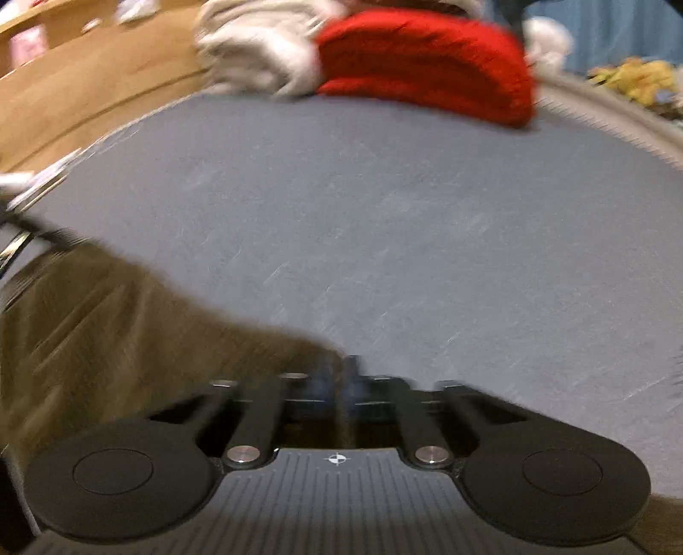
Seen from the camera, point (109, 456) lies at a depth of 47 millimeters.
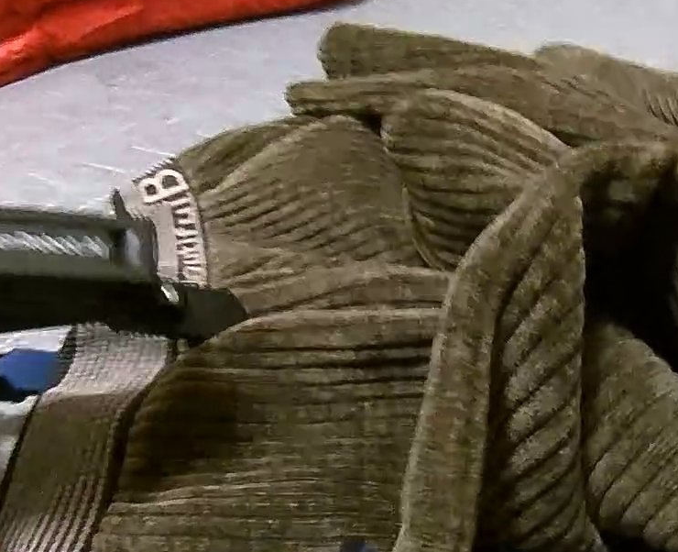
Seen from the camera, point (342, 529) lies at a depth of 189 millimeters.
